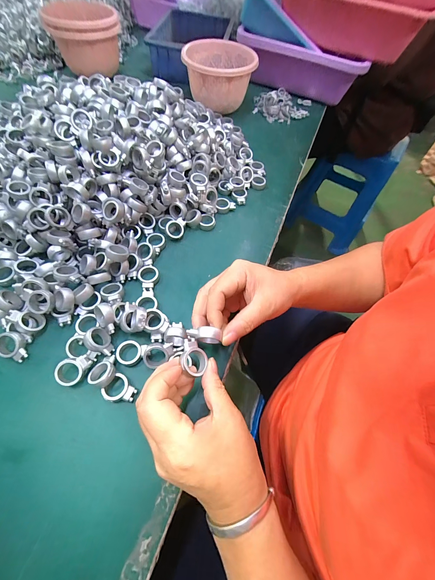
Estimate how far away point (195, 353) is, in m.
0.215
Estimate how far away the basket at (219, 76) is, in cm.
48.6
